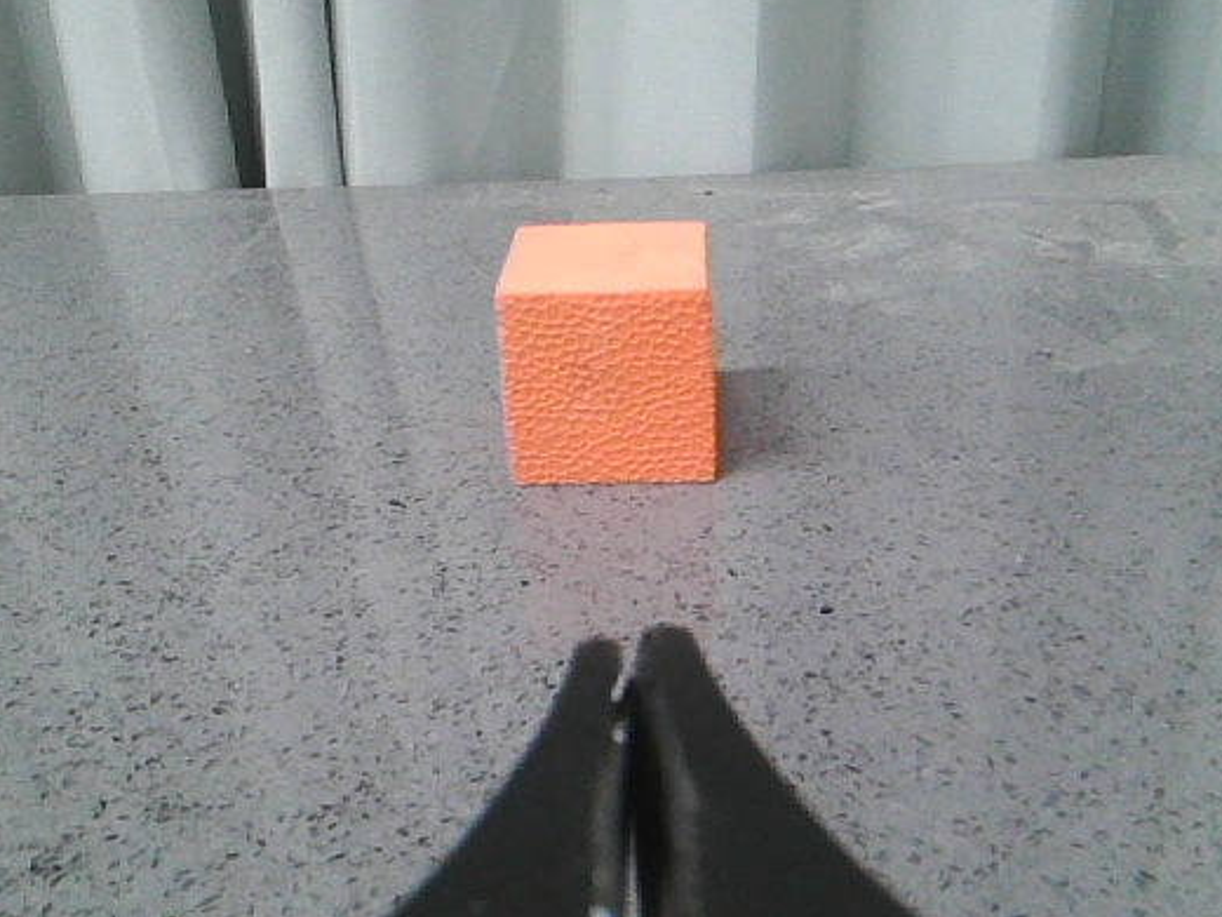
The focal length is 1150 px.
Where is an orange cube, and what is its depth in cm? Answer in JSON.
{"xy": [602, 304], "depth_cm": 30.8}
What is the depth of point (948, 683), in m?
0.25
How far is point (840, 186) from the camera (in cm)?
61.9
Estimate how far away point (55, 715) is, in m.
0.25
